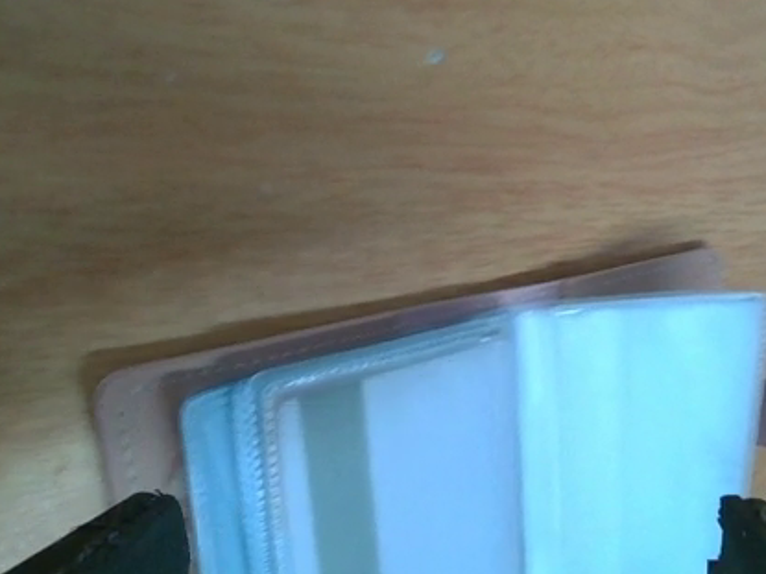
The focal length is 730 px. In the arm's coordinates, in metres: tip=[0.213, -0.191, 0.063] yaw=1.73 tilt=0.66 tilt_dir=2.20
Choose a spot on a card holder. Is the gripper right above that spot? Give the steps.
Card holder: pixel (442, 512)
Where the gripper would land: (312, 431)
Error right in the picture: about 0.029 m
Error up in the picture: about -0.025 m
Picture right, in the arm's axes = (cos(yaw), sin(yaw)) = (cos(1.73), sin(1.73)) = (-0.159, 0.987)
Picture up, in the arm's axes = (-sin(yaw), cos(yaw)) = (-0.987, -0.159)
Move = error right * picture right + error up * picture up = 0.029 * (-0.159, 0.987) + (-0.025) * (-0.987, -0.159) = (0.020, 0.033) m
Goal = tip + move = (0.213, -0.191) + (0.020, 0.033) = (0.233, -0.158) m
Distance to move = sqrt(0.020^2 + 0.033^2) = 0.039 m
Lined up (within 0.02 m)? 0.039 >= 0.02, so no
